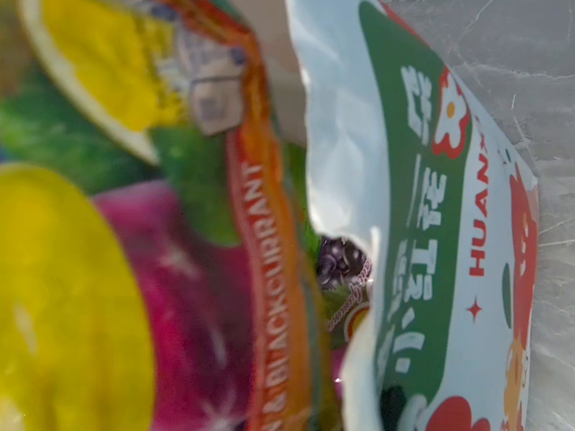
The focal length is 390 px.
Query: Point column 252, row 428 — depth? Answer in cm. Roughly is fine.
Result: 8 cm.
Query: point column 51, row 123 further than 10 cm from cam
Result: No.
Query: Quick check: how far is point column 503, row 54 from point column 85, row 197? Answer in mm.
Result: 326 mm.
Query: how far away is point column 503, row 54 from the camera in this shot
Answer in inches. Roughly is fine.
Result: 11 in.
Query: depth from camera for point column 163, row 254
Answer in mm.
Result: 70 mm.
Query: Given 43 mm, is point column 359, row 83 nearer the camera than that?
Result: No.
